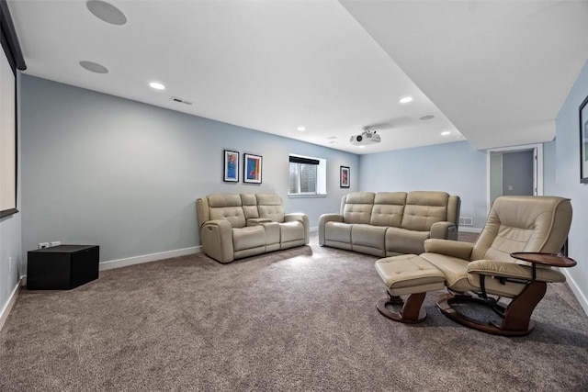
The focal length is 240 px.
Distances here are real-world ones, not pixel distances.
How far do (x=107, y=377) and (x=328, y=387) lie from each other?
3.95 feet

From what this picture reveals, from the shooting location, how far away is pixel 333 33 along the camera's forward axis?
199 centimetres

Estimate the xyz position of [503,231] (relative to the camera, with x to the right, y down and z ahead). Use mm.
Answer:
(1889, 322, 2199)

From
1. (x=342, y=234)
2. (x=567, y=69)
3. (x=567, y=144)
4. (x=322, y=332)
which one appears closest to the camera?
(x=322, y=332)

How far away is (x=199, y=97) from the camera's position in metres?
3.36

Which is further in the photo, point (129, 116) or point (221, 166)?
point (221, 166)

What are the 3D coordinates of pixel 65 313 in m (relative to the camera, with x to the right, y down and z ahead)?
(-1.91, 0.98, 2.04)

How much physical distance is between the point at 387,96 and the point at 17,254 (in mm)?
4639

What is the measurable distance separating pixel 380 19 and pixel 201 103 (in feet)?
9.13

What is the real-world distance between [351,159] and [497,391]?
6.89 metres

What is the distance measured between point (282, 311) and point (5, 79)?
2908 mm

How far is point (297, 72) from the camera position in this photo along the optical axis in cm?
266

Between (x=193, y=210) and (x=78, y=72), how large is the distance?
2255 mm

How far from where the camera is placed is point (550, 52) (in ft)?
6.22

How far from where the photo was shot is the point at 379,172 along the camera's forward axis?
7.61 metres

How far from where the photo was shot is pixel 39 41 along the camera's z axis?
7.04ft

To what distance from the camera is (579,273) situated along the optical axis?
2322 millimetres

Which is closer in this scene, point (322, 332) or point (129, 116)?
point (322, 332)

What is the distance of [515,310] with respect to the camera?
171cm

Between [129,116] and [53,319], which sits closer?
[53,319]

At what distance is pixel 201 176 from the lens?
166 inches

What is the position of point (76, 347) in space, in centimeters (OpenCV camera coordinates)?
(-142, 99, 160)

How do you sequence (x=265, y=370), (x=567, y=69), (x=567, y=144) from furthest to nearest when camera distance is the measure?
1. (x=567, y=144)
2. (x=567, y=69)
3. (x=265, y=370)
